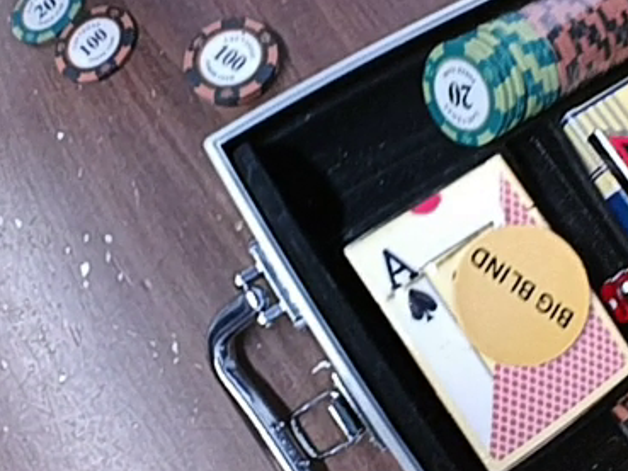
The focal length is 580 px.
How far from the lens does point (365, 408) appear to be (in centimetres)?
17.0

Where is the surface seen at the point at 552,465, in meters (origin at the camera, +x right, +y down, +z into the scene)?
(0.083, 0.083, 0.183)

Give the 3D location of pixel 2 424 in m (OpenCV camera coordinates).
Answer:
(-0.131, 0.077, 0.208)

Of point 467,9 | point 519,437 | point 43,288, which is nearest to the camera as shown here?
point 519,437

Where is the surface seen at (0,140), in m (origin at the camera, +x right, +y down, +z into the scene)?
(-0.145, -0.043, 0.238)

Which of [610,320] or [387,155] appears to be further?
[387,155]

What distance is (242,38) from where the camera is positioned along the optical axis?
9.17 inches

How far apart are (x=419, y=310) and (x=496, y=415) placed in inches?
1.68

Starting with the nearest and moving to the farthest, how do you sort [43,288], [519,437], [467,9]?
[519,437]
[467,9]
[43,288]

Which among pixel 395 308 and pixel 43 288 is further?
pixel 43 288

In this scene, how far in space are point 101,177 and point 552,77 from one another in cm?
18.0

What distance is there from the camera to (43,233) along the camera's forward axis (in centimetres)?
22.6

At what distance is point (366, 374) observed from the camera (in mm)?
171

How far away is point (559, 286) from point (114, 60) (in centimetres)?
20.3

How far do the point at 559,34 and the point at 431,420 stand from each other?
0.460 ft

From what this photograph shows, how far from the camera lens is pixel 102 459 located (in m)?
0.20

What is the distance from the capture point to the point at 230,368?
20.0 cm

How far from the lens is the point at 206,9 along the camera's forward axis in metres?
0.24

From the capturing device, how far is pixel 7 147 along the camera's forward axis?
0.24 metres

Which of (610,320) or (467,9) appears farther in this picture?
(467,9)

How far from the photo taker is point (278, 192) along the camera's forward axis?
0.18 metres

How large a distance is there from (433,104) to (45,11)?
19.3cm

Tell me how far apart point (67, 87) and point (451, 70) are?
0.17 meters
